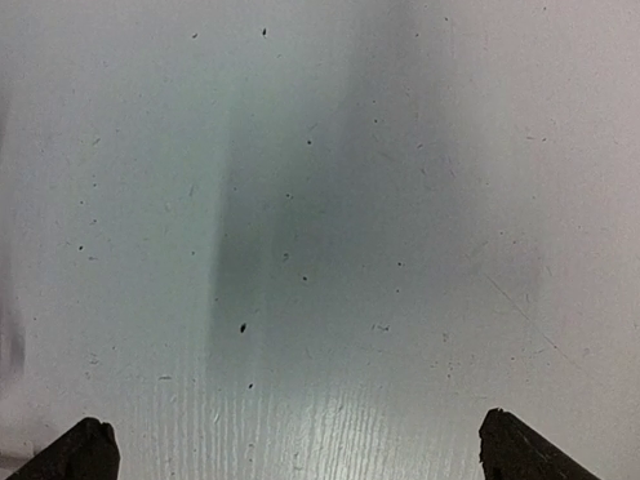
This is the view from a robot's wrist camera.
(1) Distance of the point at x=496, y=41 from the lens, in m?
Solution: 0.193m.
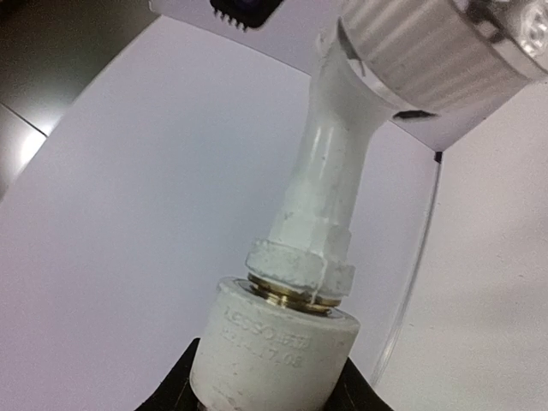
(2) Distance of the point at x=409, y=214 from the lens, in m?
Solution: 0.635m.
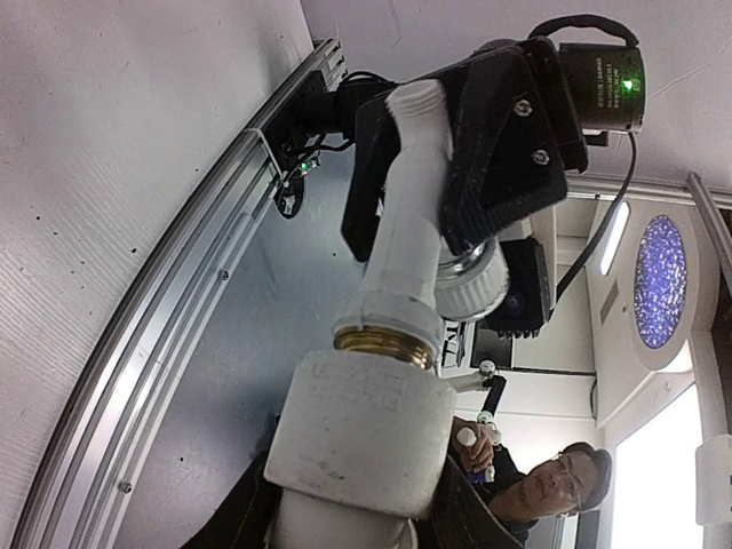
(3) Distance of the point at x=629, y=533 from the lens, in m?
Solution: 2.478m.
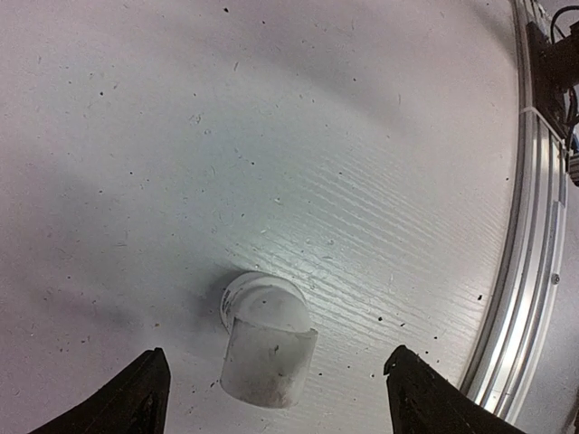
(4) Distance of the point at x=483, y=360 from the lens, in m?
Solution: 0.191m.
